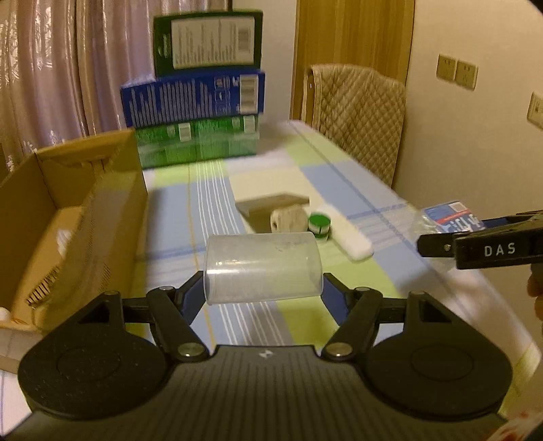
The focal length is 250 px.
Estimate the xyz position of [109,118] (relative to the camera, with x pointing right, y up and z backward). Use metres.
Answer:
(-0.891, 0.555, -1.176)

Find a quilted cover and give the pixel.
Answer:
(360, 115)

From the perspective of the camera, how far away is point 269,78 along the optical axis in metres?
0.81

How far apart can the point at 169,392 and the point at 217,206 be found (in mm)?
367

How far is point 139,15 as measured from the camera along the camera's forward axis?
90.6 cm

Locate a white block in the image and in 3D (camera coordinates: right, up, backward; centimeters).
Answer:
(350, 237), at (11.4, -3.1, -32.9)

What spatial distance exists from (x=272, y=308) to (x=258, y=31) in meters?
0.46

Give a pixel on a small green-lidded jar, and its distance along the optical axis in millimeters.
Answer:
[319,224], 329 millimeters

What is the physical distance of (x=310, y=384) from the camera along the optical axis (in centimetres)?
4.8

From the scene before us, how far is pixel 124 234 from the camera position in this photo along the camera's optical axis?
271 millimetres

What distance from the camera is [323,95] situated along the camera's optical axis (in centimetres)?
65.9

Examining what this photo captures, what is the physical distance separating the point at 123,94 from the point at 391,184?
0.95 meters

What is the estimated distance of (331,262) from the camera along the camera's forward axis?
0.31 metres

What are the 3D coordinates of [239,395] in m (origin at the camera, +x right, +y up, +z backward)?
(-0.006, -0.039, -0.044)

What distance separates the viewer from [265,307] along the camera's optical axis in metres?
0.26

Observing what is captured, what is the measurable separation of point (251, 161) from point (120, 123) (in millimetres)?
1151

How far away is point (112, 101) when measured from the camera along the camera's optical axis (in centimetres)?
113.3

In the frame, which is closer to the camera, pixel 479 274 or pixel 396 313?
pixel 396 313

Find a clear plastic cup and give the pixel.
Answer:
(263, 268)

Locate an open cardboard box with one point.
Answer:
(112, 190)

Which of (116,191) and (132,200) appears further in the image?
(132,200)

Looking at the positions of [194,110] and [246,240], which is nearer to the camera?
[246,240]

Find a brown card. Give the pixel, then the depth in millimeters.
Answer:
[272, 205], 334 millimeters
